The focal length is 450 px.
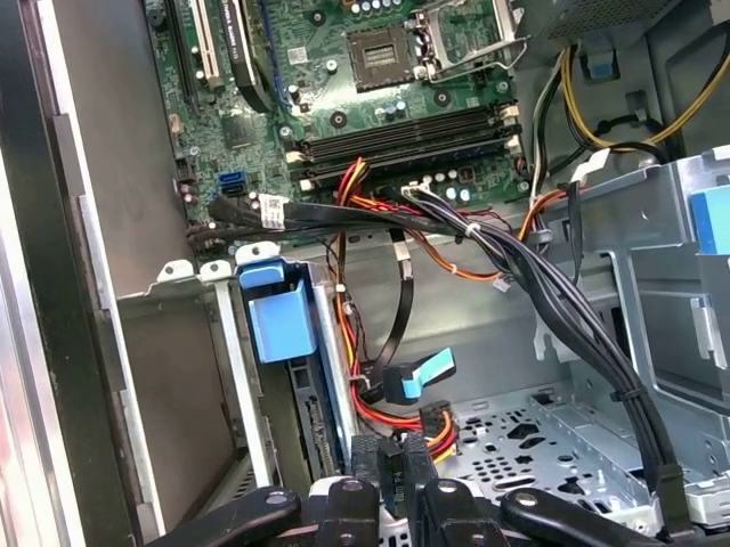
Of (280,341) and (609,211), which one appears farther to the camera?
(609,211)

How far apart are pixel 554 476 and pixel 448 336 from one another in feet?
0.428

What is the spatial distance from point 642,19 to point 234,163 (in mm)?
287

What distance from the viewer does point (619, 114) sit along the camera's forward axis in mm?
328

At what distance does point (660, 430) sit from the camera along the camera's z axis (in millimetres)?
193

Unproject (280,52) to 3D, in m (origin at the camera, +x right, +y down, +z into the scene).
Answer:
(-0.059, -0.161, 0.321)

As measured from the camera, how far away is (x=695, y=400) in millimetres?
194

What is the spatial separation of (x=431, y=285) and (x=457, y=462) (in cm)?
12.7

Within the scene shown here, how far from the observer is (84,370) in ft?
0.543

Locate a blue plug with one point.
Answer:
[424, 374]

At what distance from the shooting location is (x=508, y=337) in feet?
1.110

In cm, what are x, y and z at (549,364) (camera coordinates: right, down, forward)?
(13.9, 6.4, 33.7)

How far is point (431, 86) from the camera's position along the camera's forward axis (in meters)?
0.319

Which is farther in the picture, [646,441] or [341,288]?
[341,288]

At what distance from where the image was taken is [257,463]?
18.5cm

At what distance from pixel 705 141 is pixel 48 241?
369mm

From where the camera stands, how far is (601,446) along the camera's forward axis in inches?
9.64

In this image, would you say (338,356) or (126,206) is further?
(126,206)
